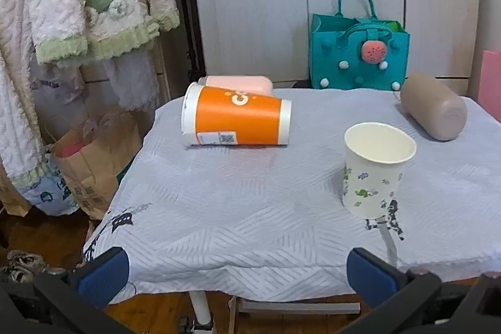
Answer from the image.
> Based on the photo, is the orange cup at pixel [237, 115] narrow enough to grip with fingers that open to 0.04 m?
nope
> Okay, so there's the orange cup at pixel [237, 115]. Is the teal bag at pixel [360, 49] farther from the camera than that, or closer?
farther
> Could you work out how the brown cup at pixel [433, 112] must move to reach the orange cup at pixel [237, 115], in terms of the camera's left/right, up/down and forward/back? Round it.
0.27 m to the left, 0.01 m down, 0.01 m forward
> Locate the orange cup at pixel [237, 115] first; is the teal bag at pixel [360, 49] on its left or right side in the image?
right
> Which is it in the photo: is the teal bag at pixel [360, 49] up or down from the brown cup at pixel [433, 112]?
up
